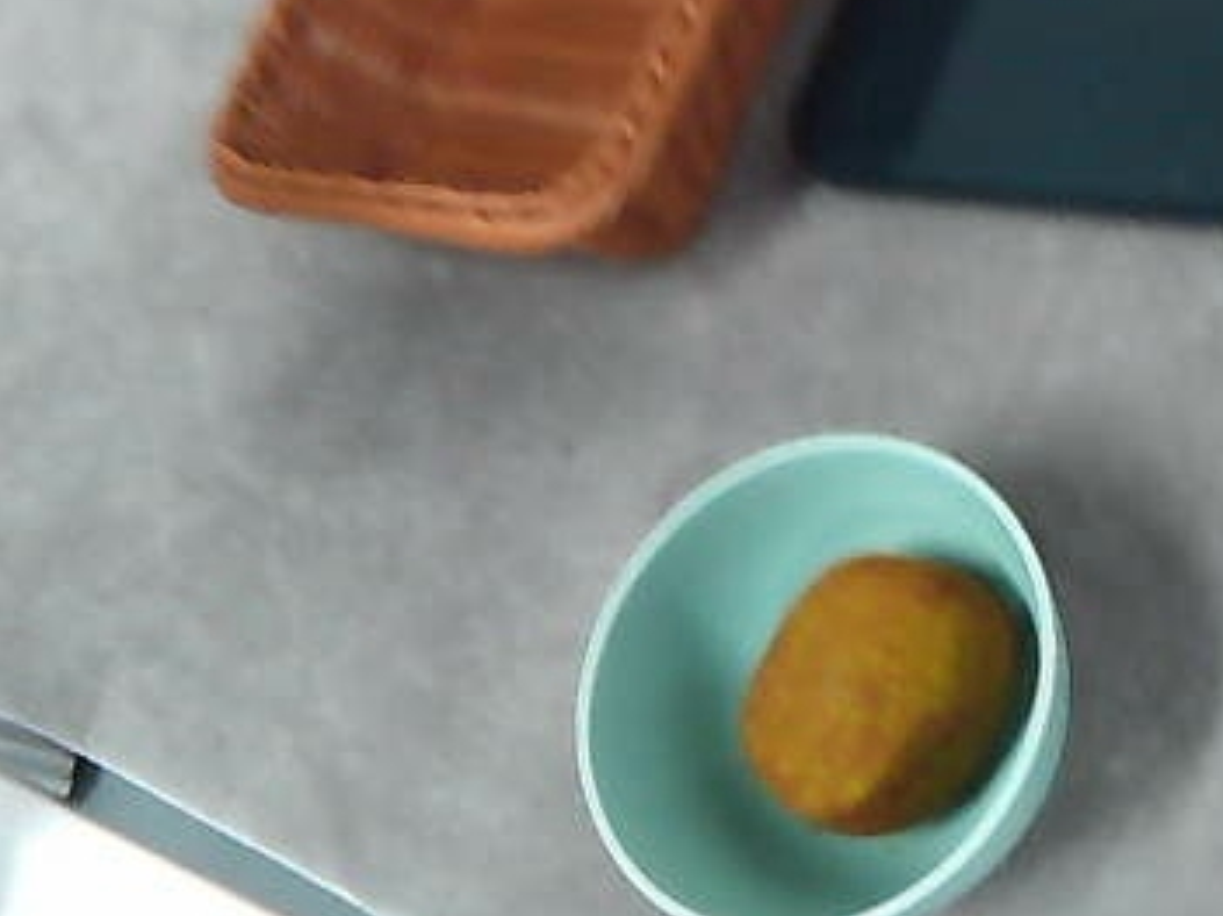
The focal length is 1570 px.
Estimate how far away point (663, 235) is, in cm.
47.4
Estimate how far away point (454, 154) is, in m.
0.545
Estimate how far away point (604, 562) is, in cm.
46.6
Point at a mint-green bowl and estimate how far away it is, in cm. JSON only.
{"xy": [698, 834], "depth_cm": 37.8}
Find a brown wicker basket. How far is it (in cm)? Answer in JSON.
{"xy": [513, 40], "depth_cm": 54.8}
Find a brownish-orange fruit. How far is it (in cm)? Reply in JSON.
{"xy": [886, 687], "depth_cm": 35.3}
